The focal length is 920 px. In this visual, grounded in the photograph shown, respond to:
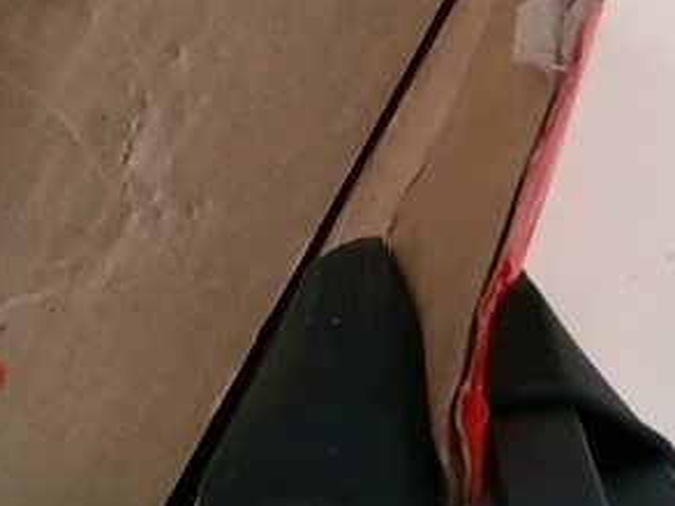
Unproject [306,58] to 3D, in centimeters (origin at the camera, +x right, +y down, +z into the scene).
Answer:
(-0.4, -2.3, 10.7)

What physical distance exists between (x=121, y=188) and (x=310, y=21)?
30 millimetres

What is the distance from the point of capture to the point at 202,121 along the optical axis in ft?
0.343

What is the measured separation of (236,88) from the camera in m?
0.105

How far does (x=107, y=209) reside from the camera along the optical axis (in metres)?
0.102

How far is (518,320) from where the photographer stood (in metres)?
0.070

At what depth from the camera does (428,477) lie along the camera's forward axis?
6.3 cm

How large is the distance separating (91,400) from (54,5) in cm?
4.5

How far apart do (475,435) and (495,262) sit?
1.4cm

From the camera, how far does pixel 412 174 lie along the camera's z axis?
10.5 centimetres

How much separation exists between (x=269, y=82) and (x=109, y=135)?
0.019 metres

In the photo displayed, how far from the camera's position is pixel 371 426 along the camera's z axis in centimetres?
6.4

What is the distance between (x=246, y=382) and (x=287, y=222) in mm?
19

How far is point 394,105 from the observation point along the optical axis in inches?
4.24

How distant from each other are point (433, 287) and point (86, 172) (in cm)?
4.5

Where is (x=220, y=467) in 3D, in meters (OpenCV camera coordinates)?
(-0.008, 0.014, 0.063)

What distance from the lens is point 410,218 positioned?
0.304ft

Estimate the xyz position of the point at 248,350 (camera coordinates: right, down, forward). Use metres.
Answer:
(-0.010, 0.011, 0.102)
